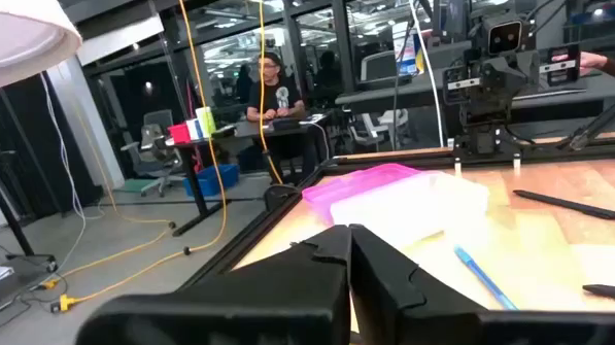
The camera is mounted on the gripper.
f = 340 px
[INFO] the blue pen L/R of the gripper: Right.
[INFO] approach-axis distance from the fingertips to the blue pen: 27 cm.
[INFO] required vertical end effector shift to the blue pen, wrist frame: Down 16 cm.
